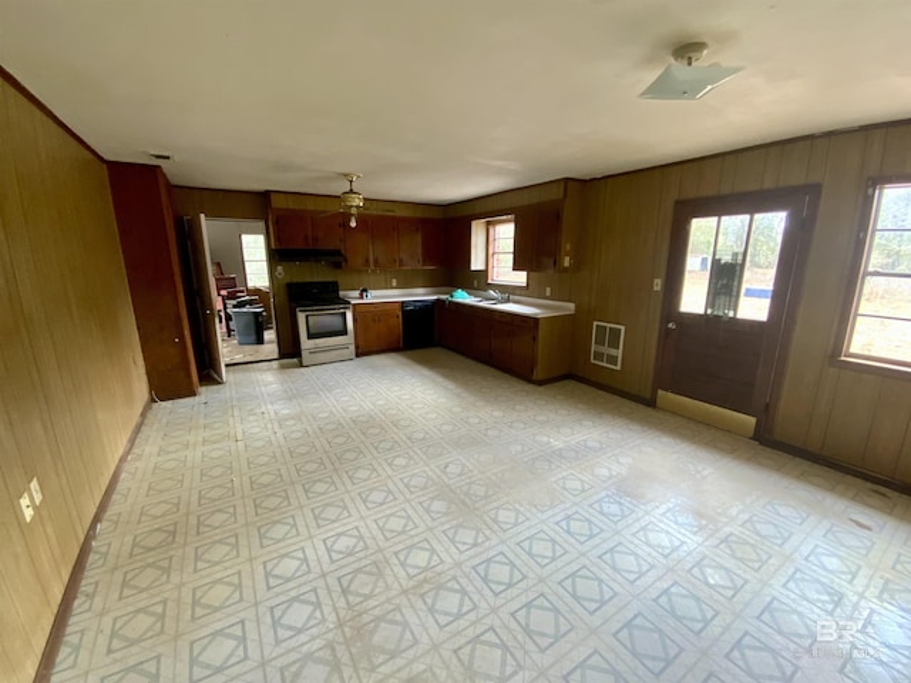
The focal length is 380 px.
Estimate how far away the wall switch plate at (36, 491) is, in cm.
162.5
